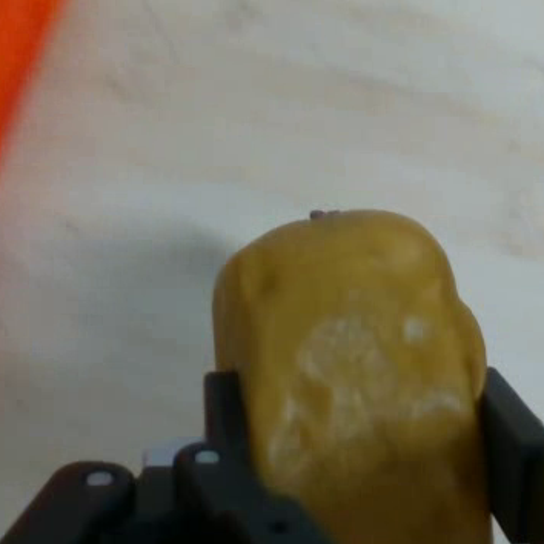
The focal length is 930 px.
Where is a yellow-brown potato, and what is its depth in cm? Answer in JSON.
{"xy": [355, 368], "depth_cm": 16.8}
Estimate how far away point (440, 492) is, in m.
0.17
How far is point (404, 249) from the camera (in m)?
0.18
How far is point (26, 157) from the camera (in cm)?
29.3
